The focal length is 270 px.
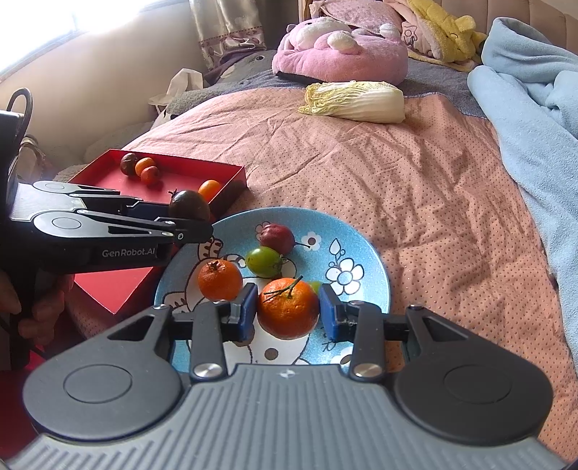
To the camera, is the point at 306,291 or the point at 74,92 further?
the point at 74,92

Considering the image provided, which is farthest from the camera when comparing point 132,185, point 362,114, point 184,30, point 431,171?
point 184,30

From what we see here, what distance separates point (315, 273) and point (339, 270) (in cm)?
2.3

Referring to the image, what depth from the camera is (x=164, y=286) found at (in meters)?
0.226

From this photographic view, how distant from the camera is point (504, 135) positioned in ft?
1.011

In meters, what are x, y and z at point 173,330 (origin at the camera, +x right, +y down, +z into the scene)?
(-0.039, 0.035, 0.081)

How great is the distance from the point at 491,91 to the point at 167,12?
1.631 m

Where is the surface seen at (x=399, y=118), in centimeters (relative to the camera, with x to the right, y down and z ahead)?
(19.5, -19.1, 42.1)

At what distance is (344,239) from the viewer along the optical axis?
0.261m

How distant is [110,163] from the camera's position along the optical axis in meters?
0.449

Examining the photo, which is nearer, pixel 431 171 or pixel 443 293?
pixel 443 293

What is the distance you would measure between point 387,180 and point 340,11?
1115 millimetres

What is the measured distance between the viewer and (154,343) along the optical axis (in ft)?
0.205

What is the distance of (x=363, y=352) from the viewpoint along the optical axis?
65 mm

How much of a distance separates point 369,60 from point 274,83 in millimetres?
278

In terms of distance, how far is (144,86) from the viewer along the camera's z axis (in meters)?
1.195

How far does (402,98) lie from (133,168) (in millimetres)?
476

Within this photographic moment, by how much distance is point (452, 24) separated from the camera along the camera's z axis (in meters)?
0.696

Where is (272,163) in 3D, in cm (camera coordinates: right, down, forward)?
(-2.2, -9.3, 39.2)

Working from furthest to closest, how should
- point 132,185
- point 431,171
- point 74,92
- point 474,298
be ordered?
point 74,92 > point 132,185 > point 431,171 > point 474,298

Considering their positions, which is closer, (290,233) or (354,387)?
(354,387)

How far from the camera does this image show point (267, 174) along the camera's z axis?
0.371m

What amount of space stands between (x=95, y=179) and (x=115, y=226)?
1.350 ft
